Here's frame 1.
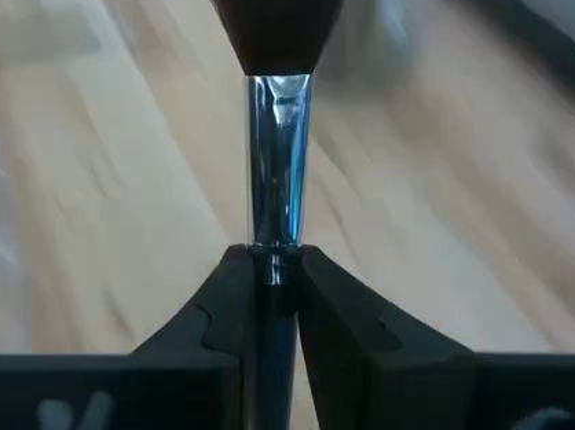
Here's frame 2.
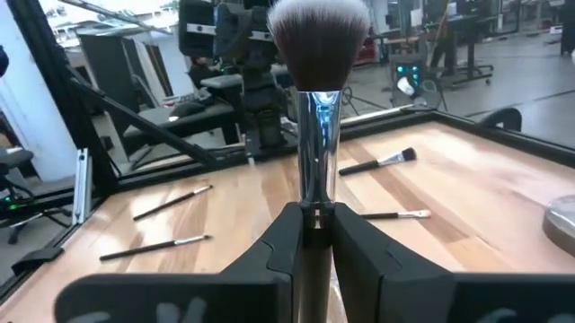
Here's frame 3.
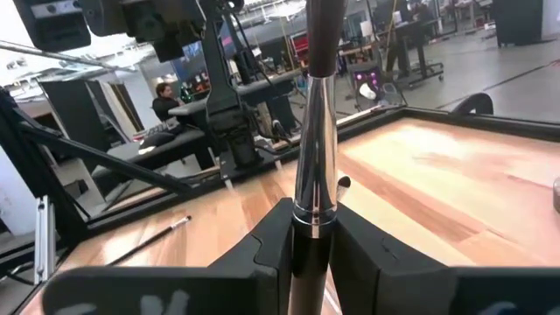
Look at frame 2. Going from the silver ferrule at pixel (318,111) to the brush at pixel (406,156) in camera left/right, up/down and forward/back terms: 19 cm to the right, 0 cm down and 40 cm forward.
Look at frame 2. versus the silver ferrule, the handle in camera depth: farther
